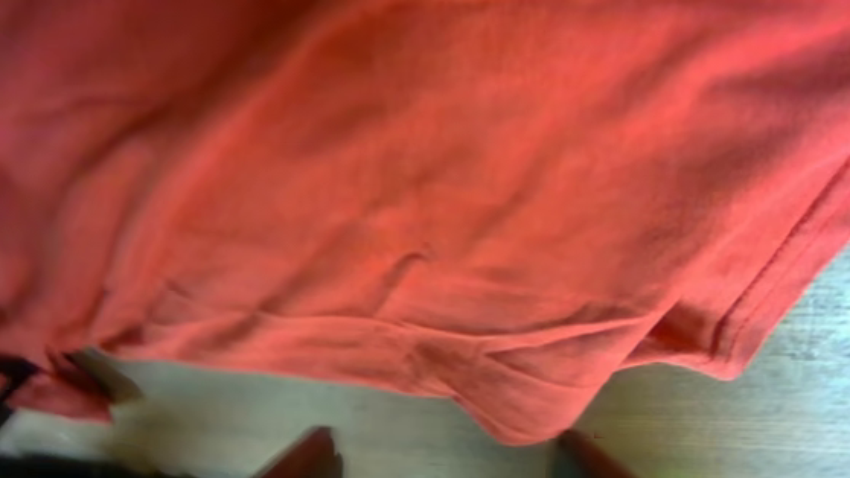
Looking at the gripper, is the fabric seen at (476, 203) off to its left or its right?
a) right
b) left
a)
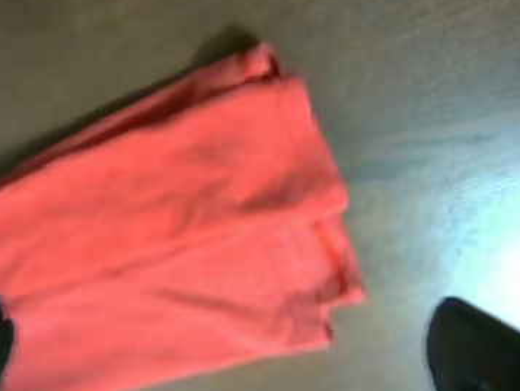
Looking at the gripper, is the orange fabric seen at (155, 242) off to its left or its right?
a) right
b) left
b)
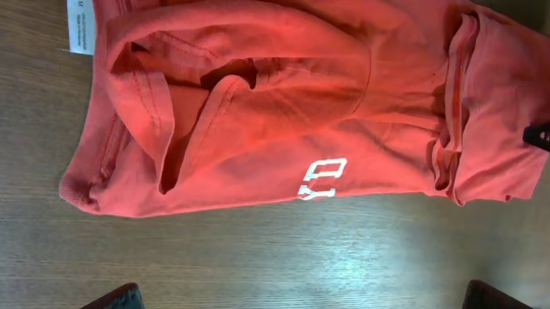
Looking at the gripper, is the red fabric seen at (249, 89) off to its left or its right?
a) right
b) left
b)
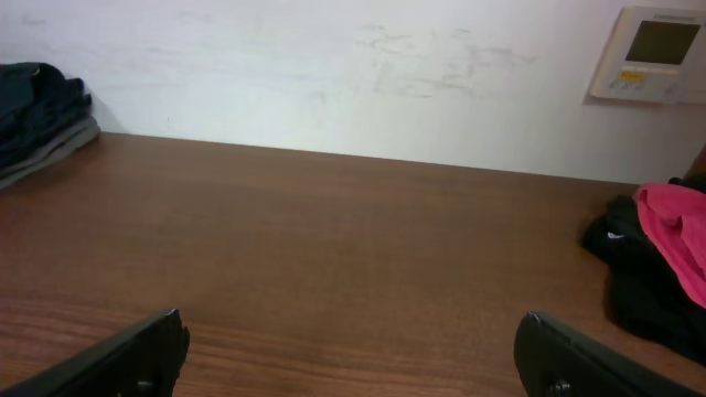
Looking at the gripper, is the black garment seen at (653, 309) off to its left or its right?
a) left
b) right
b)
